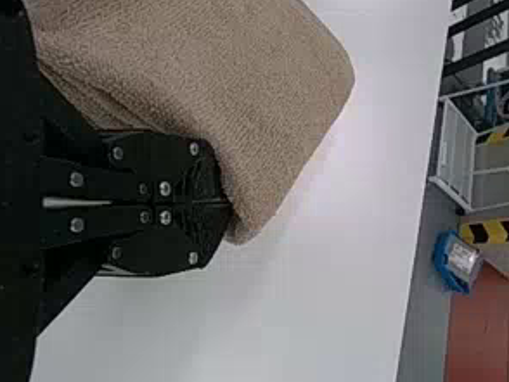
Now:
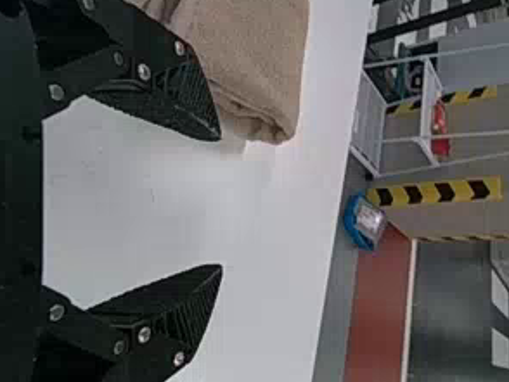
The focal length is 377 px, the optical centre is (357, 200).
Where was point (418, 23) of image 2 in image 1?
[506, 45]
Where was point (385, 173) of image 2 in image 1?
[478, 207]
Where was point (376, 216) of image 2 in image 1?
[470, 255]
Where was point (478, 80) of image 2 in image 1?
out of view
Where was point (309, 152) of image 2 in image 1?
[368, 194]
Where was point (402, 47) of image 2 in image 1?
[491, 72]
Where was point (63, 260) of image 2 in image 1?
out of view
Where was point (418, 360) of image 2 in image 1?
out of view
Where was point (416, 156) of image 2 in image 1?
out of view
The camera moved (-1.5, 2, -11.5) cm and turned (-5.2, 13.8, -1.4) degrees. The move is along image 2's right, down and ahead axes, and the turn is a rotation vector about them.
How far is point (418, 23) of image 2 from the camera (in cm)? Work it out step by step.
Same point in image 1: (506, 45)
Lens distortion: small
With the camera's turn undone = (506, 45) rotated by (5.2, -13.8, 1.4) degrees = (416, 17)
Parallax in y = 17 - 23 = -6 px, too small to triangulate
Depth ≈ 205.1 cm
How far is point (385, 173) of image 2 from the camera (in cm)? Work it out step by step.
Same point in image 1: (478, 207)
Lens distortion: small
With the camera's turn undone = (478, 207) rotated by (5.2, -13.8, 1.4) degrees = (384, 175)
Parallax in y = 175 - 173 = 2 px, too small to triangulate
Depth ≈ 233.5 cm
